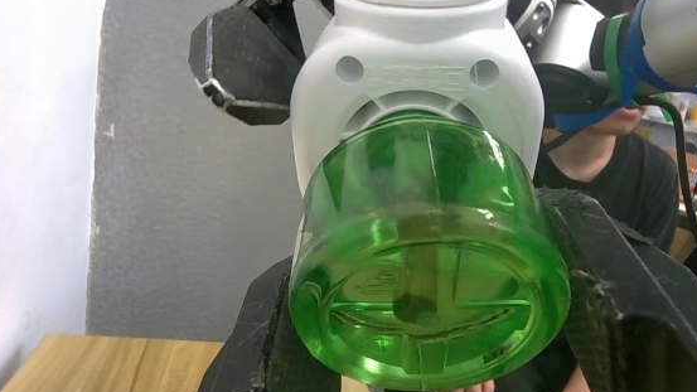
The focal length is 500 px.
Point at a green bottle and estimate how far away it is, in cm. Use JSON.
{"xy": [429, 281], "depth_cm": 7.3}
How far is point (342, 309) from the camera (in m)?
0.074
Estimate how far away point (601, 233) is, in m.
0.075
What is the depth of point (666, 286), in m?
0.065
